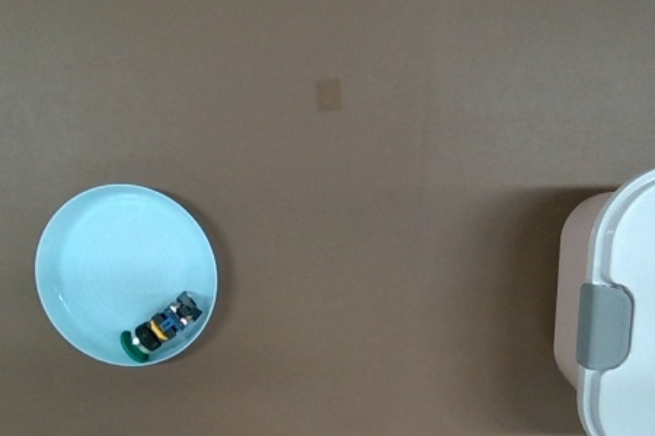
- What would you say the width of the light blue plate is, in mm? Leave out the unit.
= 185
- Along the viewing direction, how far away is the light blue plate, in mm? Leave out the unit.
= 577
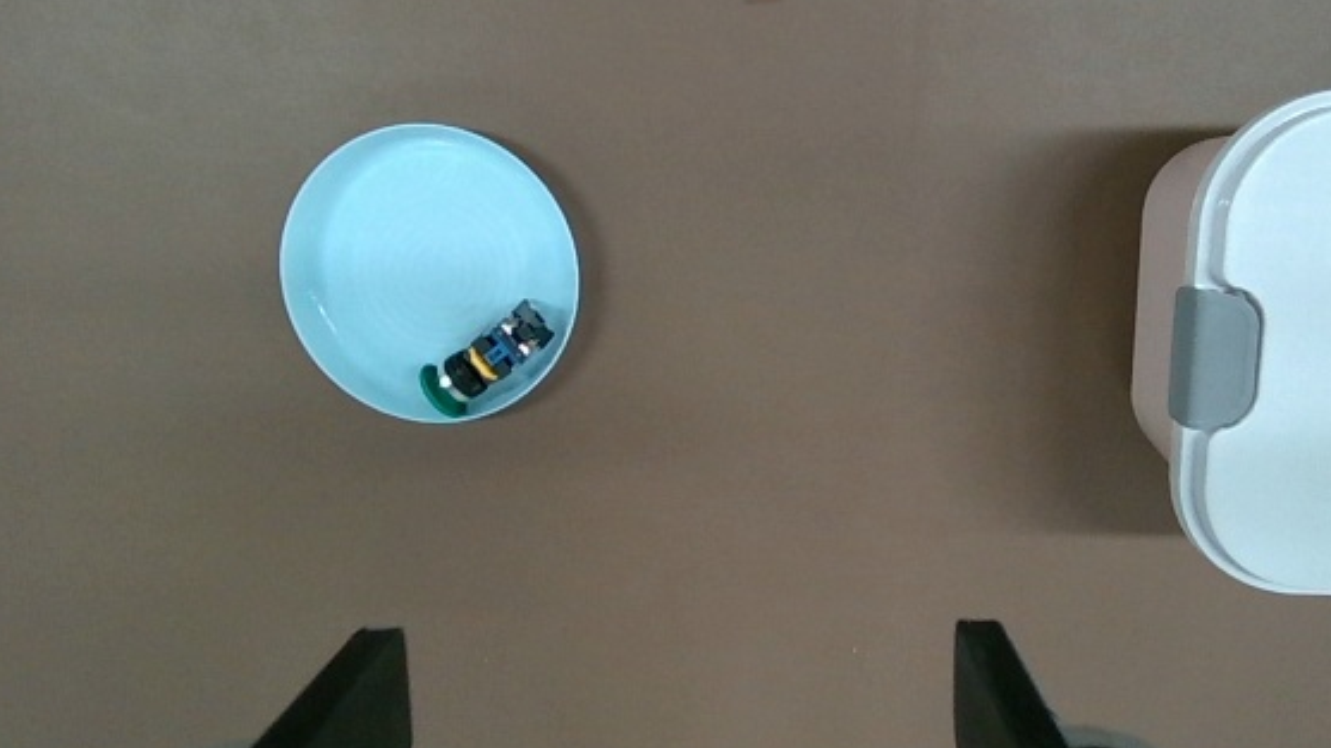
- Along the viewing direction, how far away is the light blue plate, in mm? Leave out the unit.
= 577
